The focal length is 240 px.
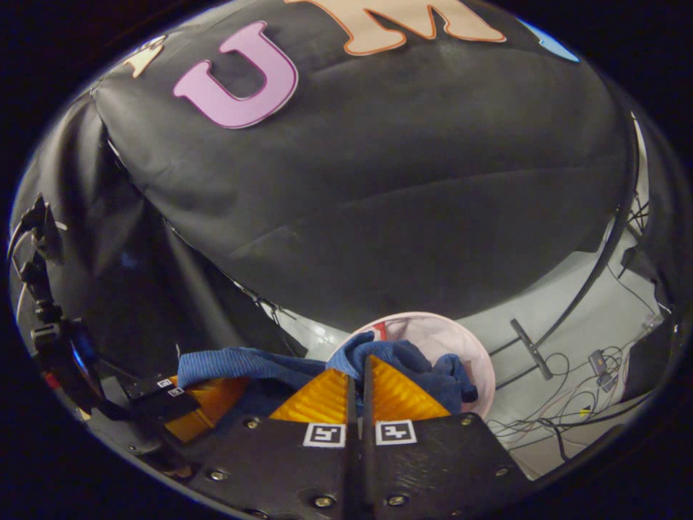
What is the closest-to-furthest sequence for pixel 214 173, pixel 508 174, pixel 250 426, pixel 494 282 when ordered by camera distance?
pixel 250 426, pixel 508 174, pixel 214 173, pixel 494 282

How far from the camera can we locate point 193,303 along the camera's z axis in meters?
0.646

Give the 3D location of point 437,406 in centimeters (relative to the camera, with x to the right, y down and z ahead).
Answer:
(4.1, 7.6, 7.9)

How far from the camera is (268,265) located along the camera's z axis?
661 millimetres

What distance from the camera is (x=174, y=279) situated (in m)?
0.605

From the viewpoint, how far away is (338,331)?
107.1 cm

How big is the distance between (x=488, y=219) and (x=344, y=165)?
0.366 meters

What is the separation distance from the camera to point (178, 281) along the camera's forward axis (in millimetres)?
617

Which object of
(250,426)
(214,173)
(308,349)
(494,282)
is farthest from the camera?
(308,349)

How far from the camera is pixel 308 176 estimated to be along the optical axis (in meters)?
0.469

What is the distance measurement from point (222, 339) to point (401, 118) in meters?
0.902

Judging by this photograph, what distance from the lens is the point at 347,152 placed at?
419 mm

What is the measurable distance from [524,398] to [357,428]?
900 mm

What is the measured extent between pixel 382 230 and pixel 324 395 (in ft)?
1.595

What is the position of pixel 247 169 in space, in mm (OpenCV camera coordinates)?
(-231, -238, 462)

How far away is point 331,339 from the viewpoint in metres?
1.073

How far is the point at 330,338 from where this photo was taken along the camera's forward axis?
1075 mm

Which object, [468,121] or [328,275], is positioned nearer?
[468,121]

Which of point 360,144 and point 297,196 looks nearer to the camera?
point 360,144

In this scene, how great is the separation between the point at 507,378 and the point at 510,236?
0.595 meters

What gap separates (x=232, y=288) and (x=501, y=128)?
0.970m

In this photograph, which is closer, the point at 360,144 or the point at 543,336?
the point at 360,144

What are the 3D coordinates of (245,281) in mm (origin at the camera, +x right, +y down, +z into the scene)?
(-343, 80, 728)
